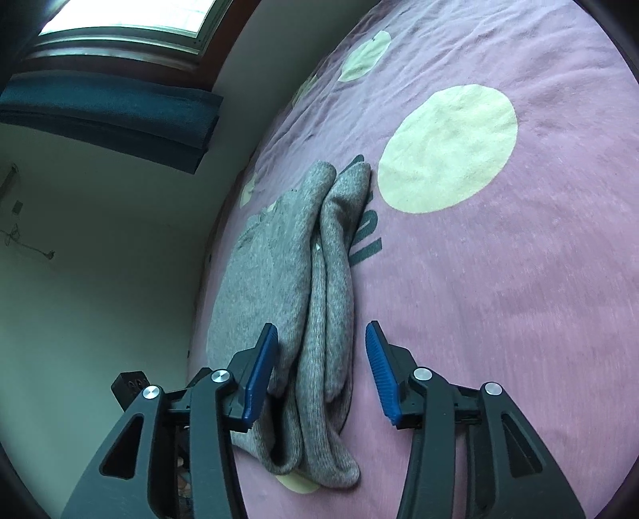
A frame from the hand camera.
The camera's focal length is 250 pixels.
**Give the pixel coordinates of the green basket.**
not in frame

**How far is the spot at pixel (153, 173) from where the picture was taken? Answer in centimeters. A rough figure will do.**
77

**What's the z-distance of the bed cover at pixel (499, 300) from the camera? Answer in centimeters. A rough figure will do.**
8

**Distance of the grey sweater from camera < 10 cm?**
no

